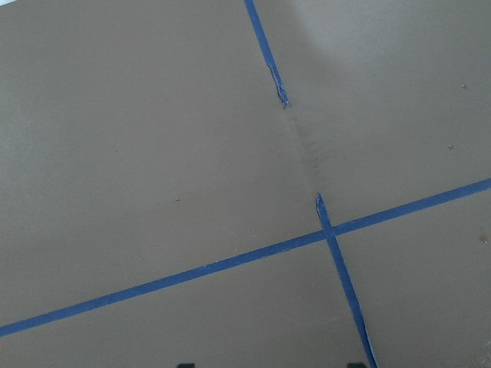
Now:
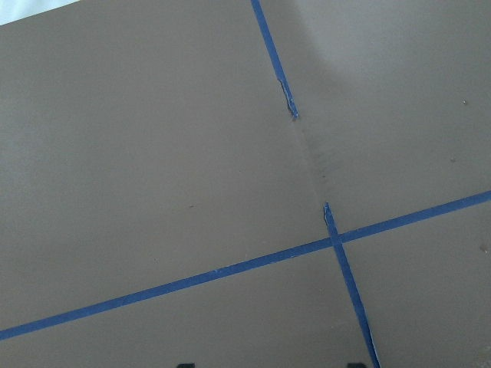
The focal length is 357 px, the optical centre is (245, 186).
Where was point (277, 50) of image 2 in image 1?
[266, 34]
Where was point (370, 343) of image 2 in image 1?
[366, 339]
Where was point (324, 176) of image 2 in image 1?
[316, 166]
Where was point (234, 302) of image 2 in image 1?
[224, 299]
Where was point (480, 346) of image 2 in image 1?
[481, 341]
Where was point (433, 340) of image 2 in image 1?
[431, 335]
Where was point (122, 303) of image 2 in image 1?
[107, 302]
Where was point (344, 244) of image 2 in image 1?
[337, 236]
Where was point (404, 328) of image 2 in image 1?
[401, 323]
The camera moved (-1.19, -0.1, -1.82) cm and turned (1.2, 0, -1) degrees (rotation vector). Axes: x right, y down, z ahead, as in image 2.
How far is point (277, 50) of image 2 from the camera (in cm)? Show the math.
Match in image 1: (266, 34)
Lens distortion: small
With the camera's turn undone = (266, 34) rotated by (-1.2, 0, 1) degrees = (268, 43)
Disparity in x = 268 - 277 = -9 px, too small to triangulate
Depth ≈ 44.0 cm
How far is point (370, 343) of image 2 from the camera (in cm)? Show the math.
Match in image 1: (366, 339)
Lens distortion: small
With the camera's turn undone = (366, 339) rotated by (-1.2, 0, 1) degrees = (364, 350)
Disparity in y = 350 - 343 = 7 px, too small to triangulate
Depth ≈ 36.1 cm
